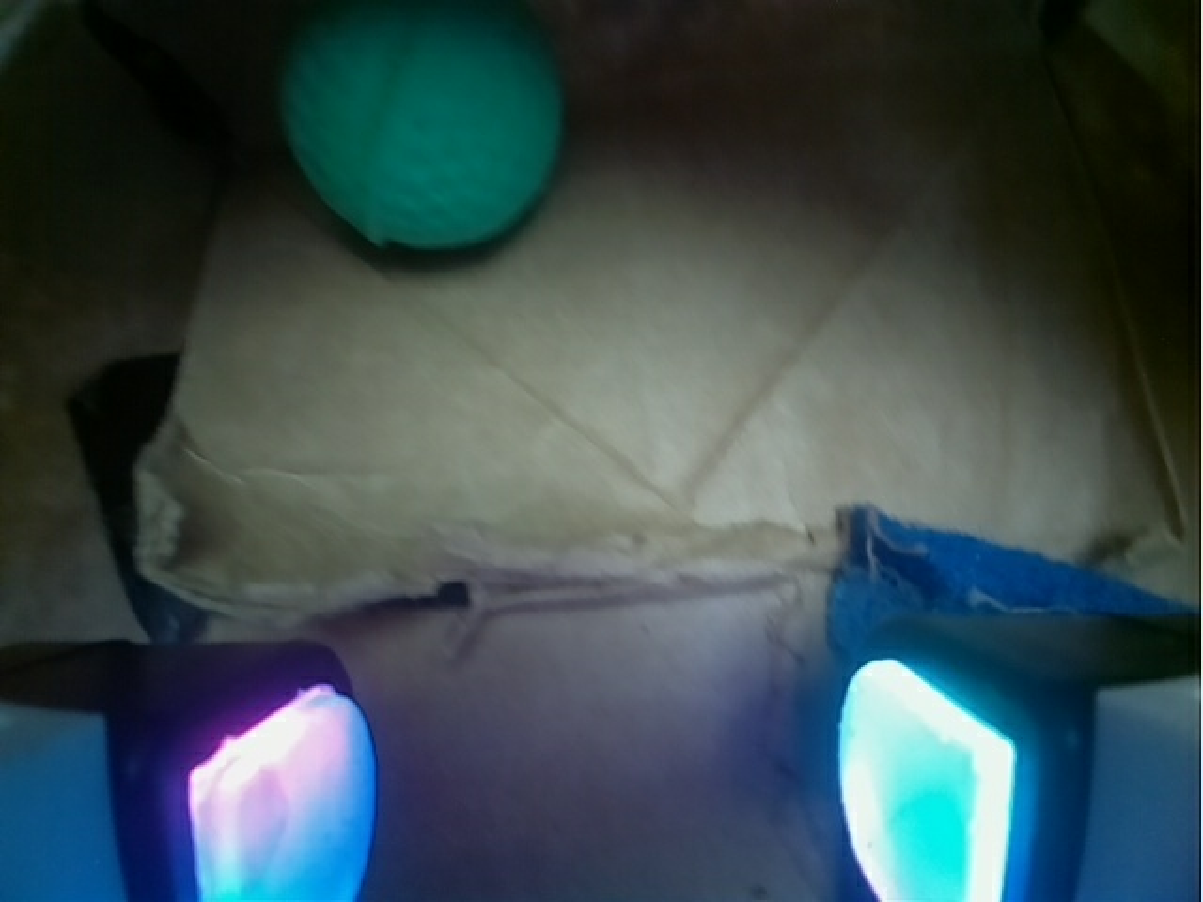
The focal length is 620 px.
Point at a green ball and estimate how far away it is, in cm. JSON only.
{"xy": [423, 104], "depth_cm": 8.3}
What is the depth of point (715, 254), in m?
0.101
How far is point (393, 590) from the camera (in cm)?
8.6
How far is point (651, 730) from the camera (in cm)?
9.0
